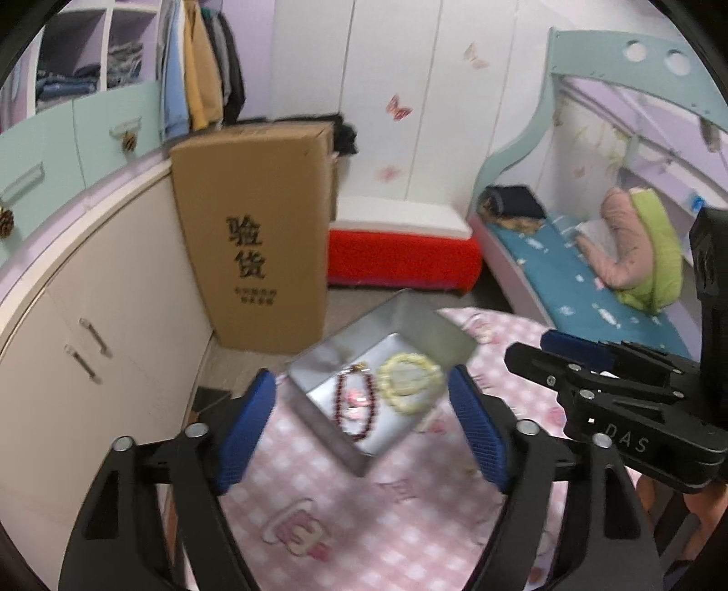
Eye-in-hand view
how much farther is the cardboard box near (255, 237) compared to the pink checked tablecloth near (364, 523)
23.5 inches.
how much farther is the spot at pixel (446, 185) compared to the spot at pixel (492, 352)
42.3 inches.
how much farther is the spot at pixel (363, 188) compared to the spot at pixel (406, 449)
46.1 inches.
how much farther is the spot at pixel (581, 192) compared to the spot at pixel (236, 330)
11.3 inches.
